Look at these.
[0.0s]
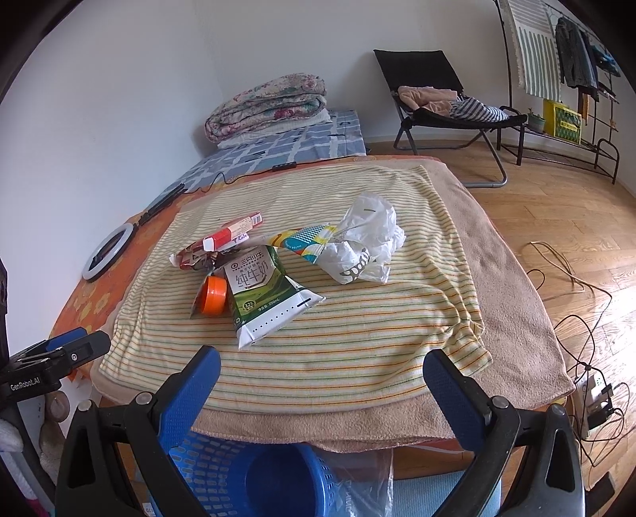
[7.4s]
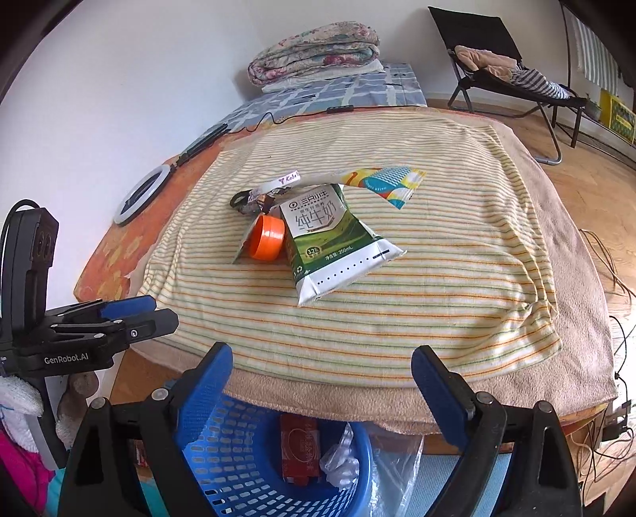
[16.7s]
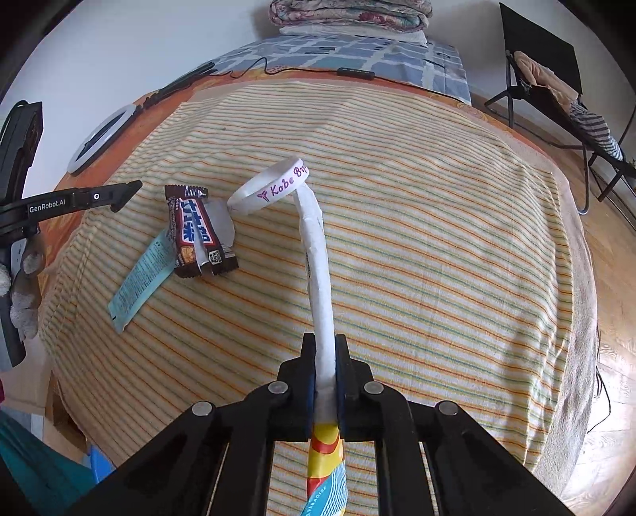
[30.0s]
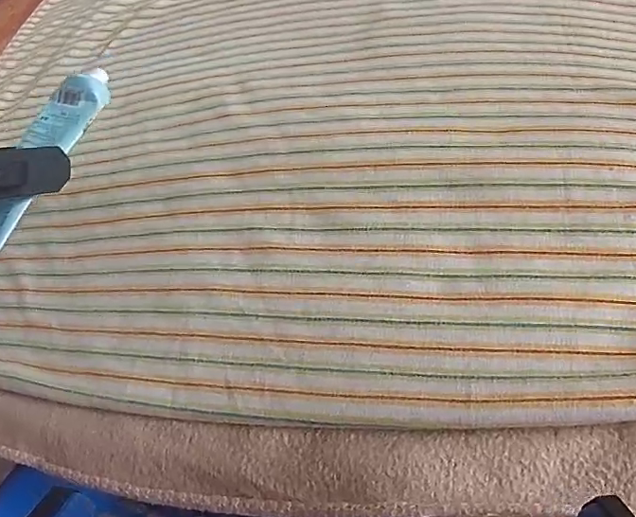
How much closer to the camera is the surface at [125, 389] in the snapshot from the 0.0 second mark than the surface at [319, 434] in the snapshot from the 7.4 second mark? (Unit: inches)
6.7
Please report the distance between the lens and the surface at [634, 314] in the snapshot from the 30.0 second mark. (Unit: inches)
6.3
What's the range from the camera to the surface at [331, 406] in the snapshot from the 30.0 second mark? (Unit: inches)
6.6
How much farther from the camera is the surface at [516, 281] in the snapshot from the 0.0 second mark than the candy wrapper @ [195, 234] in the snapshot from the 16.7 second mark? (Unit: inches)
3.0
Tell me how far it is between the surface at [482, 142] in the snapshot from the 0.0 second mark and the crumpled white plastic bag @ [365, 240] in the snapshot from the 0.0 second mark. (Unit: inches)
77.8
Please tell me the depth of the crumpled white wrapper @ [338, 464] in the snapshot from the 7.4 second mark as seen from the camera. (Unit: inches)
11.6
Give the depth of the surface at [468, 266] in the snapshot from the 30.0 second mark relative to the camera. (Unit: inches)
7.3
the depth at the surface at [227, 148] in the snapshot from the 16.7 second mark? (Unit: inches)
8.7
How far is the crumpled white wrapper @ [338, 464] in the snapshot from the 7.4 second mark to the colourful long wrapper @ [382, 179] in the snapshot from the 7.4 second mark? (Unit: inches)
15.2
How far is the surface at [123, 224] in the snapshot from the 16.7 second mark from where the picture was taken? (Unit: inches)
7.6
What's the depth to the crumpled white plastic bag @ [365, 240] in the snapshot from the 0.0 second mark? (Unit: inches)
10.0
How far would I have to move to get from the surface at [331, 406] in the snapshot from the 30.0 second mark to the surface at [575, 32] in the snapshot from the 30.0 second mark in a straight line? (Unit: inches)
8.1
